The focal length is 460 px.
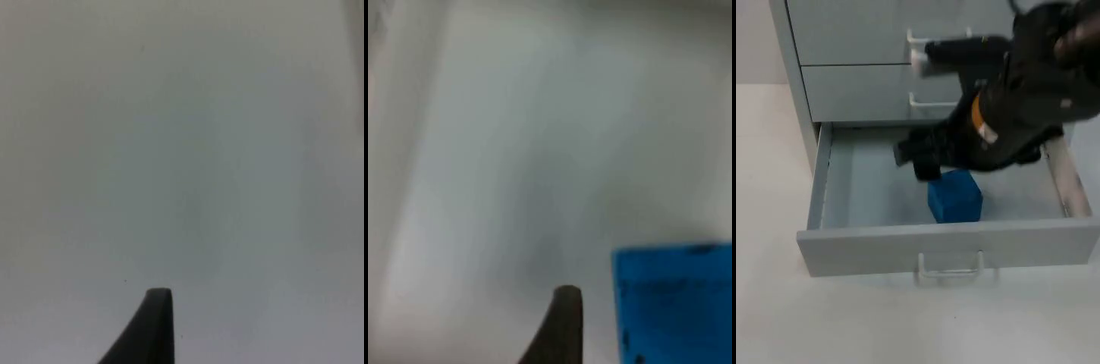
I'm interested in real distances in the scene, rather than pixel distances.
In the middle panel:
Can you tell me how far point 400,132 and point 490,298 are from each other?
0.098 metres

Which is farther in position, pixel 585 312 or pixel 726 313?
pixel 585 312

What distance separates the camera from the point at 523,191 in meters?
0.233

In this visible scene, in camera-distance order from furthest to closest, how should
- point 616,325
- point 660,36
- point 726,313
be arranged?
point 660,36 > point 616,325 > point 726,313

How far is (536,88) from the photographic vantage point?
236 mm

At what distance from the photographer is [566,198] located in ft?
0.759

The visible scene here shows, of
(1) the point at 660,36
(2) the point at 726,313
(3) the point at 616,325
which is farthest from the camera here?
(1) the point at 660,36

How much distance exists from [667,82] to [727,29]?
0.039 meters

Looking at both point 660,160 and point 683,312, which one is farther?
point 660,160

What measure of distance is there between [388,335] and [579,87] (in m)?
0.151

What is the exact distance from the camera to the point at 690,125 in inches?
8.94

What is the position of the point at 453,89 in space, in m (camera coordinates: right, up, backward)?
(-0.050, 0.048, -0.245)

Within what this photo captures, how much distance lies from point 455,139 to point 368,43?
0.060 metres

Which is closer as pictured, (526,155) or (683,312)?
(683,312)

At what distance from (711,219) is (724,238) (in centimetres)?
1.1

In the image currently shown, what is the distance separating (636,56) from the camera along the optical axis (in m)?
0.236

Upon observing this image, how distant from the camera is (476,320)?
0.219 m

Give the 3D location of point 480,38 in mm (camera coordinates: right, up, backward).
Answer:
(-36, 75, -246)

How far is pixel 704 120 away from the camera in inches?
8.93

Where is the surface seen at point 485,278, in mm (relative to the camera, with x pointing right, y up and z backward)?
(-31, -47, -223)

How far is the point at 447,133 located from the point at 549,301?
100mm

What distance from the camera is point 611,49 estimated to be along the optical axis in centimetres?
23.8

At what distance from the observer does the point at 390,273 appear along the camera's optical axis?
0.226m
